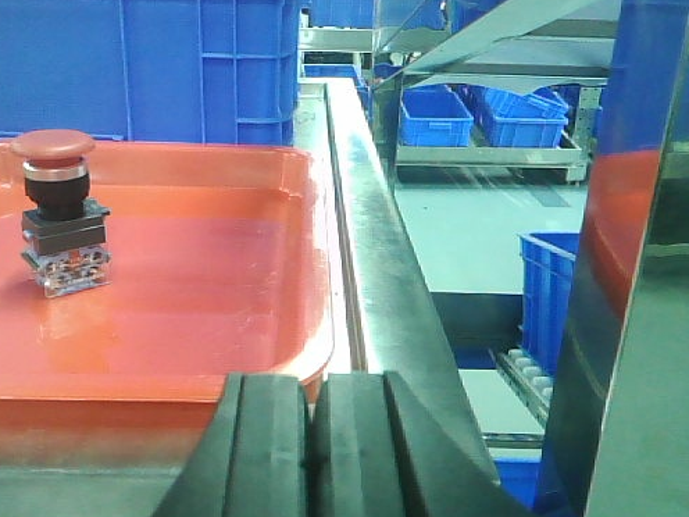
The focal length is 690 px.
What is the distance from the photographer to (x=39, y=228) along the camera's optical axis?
1.021ft

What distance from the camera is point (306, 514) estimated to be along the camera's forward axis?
0.259 feet

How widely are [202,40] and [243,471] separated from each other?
0.523 metres

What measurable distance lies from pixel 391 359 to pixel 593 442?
0.244 feet

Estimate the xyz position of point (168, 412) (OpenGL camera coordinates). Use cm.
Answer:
(-5.8, -5.0, -22.4)

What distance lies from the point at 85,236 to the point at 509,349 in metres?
0.764

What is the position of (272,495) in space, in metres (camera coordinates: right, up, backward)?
(-0.008, -0.028, -0.081)

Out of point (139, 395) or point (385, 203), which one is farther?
point (385, 203)

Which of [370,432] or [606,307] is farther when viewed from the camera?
[606,307]

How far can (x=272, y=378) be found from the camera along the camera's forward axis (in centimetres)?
10.8

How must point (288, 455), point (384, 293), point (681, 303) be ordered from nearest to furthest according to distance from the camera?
point (288, 455), point (681, 303), point (384, 293)

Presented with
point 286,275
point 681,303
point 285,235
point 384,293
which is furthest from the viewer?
point 285,235

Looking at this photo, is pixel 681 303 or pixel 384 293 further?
pixel 384 293

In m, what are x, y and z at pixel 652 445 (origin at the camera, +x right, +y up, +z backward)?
(0.093, -0.057, -0.217)

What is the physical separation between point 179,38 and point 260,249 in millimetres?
249

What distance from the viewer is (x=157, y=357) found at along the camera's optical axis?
0.284 meters

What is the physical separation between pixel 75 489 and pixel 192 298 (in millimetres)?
142

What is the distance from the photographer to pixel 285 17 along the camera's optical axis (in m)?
0.563

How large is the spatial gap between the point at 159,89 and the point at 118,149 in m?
0.103

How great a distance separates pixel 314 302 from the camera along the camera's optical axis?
266 mm

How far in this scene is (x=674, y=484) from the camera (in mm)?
222

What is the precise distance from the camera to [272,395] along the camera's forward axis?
0.337ft

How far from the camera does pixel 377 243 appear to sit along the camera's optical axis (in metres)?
0.369
